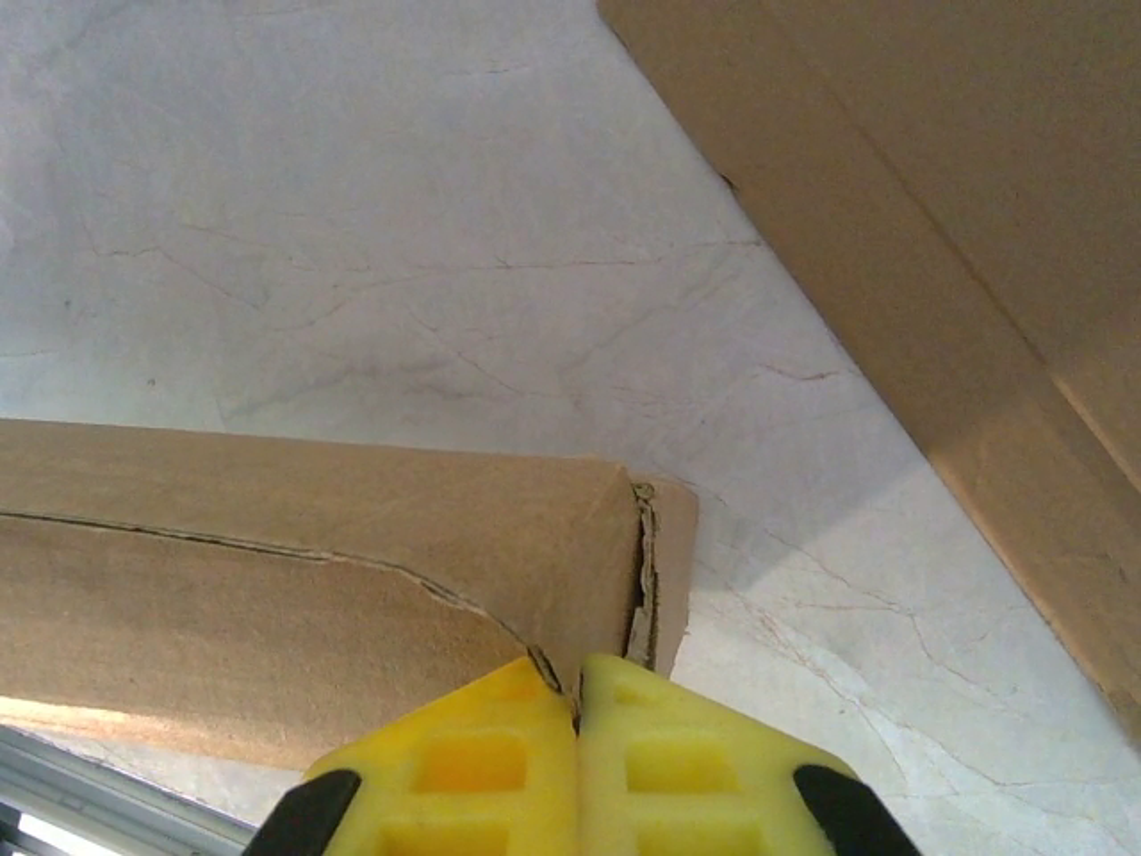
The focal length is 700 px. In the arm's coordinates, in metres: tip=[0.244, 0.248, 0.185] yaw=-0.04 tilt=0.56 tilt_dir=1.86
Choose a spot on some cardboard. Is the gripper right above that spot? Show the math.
Cardboard: at (933, 159)
Spot straight below the gripper: (664, 554)
Error right in the image: about 0.098 m
Error up in the image: about 0.139 m
Image right, in the arm's axes = (cos(yaw), sin(yaw)) = (cos(-0.04), sin(-0.04)) = (0.999, -0.040)
Image up, in the arm's axes = (-sin(yaw), cos(yaw)) = (0.040, 0.999)
Move = error right * image right + error up * image up = 0.098 * (0.999, -0.040) + 0.139 * (0.040, 0.999) = (0.103, 0.135) m
Goal = tip + move = (0.244, 0.248) + (0.103, 0.135) = (0.347, 0.383) m
Distance to move = sqrt(0.103^2 + 0.135^2) = 0.170 m
Lined up (within 0.02 m)? 0.170 >= 0.02, so no
